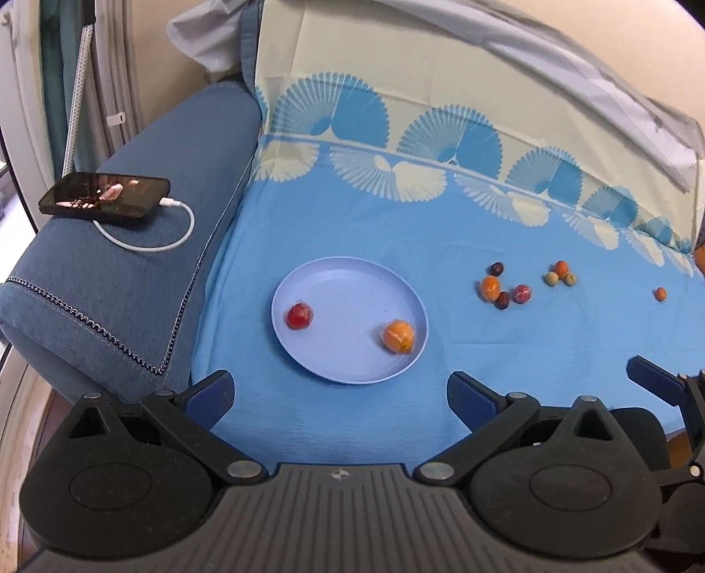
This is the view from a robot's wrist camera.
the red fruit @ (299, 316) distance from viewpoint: 0.39 meters
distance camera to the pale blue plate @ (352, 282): 0.46 meters
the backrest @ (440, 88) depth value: 0.61 meters
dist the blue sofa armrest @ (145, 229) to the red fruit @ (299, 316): 0.21 meters
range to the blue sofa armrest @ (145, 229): 0.29 meters
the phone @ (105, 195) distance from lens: 0.27 meters
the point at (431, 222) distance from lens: 0.61 meters
